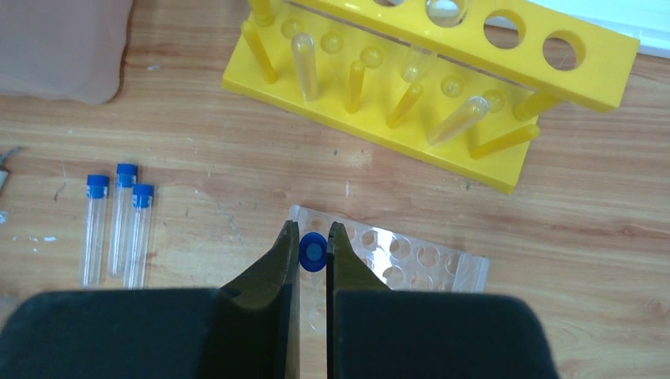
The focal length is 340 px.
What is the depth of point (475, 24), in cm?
17.5
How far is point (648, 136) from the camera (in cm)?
26.0
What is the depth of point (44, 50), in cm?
18.6
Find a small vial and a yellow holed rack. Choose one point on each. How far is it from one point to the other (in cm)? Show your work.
Small vial: at (126, 169), depth ≈ 25.0 cm
Yellow holed rack: at (370, 86), depth ≈ 25.0 cm
Difference in the image plane ≈ 19.1 cm
Depth difference = 25.0 - 25.0 = 0.0 cm
Distance = √(difference in the image plane² + depth difference²) = √(19.1² + 0.0²) = 19.1 cm
